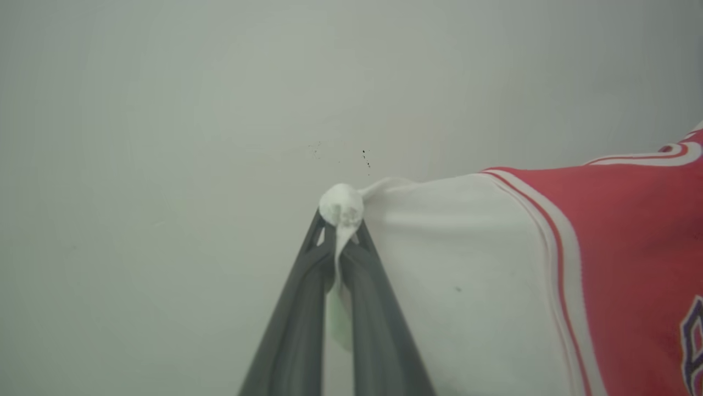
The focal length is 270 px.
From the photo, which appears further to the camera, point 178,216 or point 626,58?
point 626,58

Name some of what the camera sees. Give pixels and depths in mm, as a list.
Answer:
- pale plain wall [165, 138]: 443 mm

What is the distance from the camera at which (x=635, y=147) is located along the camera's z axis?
0.638 meters

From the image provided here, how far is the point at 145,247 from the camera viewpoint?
1.426 ft

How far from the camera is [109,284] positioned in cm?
42.2

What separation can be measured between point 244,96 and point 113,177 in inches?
9.95

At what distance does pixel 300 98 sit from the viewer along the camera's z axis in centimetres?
48.7

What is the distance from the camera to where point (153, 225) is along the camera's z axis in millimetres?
437

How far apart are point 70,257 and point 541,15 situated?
3.421ft

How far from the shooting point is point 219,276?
456 mm

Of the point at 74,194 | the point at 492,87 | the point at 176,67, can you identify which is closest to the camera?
the point at 74,194

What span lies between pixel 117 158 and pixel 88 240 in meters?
0.140

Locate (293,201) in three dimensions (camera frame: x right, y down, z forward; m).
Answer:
(-0.101, 0.022, 0.482)

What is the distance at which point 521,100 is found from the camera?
1.885 feet

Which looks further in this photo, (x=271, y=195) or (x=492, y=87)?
(x=492, y=87)

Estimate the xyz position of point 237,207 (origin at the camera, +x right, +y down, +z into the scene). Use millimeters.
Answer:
(-195, 30, 464)

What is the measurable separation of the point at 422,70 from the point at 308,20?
0.240 metres

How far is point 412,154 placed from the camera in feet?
1.729
